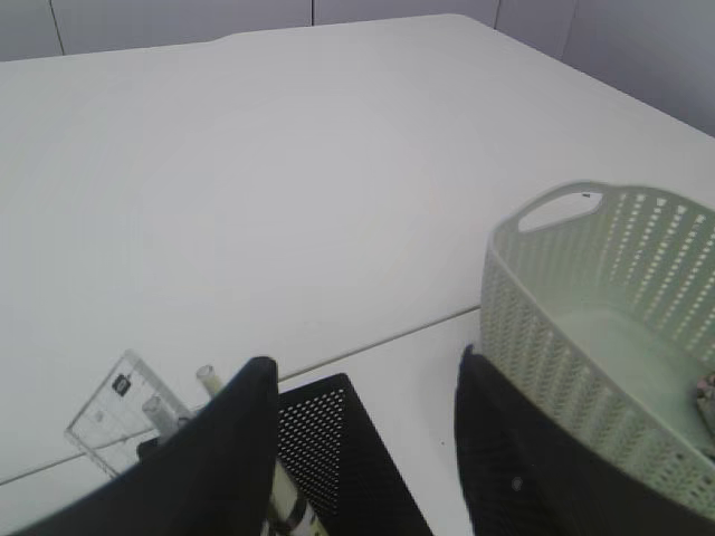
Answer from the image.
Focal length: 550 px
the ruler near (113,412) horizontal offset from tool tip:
0.069 m to the left
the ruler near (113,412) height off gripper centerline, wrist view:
0.024 m down
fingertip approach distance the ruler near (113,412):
0.024 m
